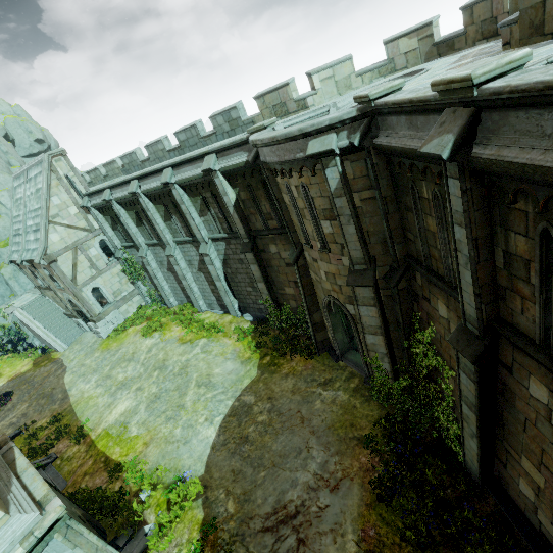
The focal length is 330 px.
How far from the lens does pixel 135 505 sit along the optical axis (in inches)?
506

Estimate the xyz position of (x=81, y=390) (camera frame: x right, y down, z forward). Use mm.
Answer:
(-12597, 7334, 21928)

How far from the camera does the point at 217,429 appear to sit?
14451mm

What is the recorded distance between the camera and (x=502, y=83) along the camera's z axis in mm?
4068

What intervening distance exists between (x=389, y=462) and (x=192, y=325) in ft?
50.6

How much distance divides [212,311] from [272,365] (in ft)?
27.8

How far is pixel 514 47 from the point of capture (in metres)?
7.58

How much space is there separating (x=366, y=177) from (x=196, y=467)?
12803mm

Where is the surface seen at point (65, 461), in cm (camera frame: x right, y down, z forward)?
(-1034, 911, 1679)

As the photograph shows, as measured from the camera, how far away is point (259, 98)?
16548 mm

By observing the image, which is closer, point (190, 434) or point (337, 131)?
point (337, 131)

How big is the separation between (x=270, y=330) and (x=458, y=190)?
15246mm

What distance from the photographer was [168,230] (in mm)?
21853

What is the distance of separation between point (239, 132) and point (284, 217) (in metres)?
8.30

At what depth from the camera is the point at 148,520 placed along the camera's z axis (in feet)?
40.9

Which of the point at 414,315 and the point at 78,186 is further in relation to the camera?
the point at 78,186

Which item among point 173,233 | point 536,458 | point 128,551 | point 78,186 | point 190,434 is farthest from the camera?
point 78,186

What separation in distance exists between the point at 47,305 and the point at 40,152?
3207cm

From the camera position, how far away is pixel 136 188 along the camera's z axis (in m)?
20.1

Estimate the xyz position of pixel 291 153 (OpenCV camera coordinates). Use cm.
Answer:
(47, -372, 978)

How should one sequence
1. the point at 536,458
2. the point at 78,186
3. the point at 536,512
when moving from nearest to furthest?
the point at 536,458
the point at 536,512
the point at 78,186

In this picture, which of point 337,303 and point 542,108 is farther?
point 337,303

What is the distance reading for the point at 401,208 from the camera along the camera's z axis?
903cm
